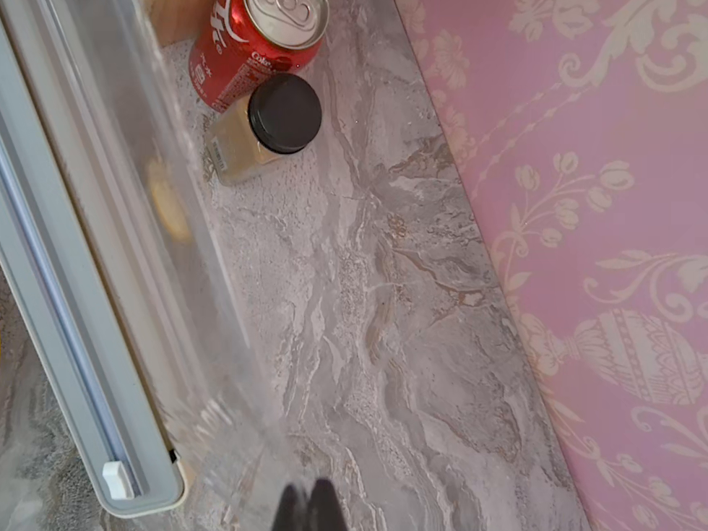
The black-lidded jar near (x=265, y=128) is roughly 38 millimetres across.
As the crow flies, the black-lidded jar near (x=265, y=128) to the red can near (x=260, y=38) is 47 millimetres.
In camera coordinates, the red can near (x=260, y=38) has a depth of 274 millimetres.
